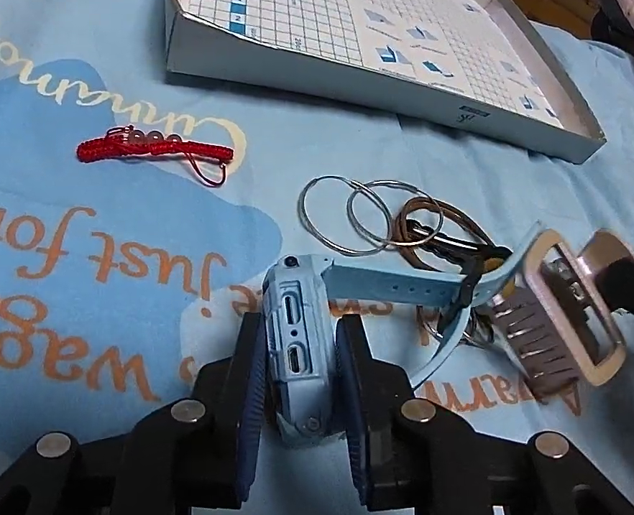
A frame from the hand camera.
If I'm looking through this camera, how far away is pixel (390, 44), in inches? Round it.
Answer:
The camera is 12 inches from pixel (390, 44).
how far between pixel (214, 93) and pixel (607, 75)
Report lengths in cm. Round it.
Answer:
That's roughly 48 centimeters.
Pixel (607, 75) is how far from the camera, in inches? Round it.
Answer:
17 inches or so.
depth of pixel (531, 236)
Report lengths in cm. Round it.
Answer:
Approximately 15 centimeters.
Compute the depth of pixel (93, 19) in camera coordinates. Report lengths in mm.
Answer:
That's 197 millimeters.
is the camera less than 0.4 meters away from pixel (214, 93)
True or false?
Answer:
True.
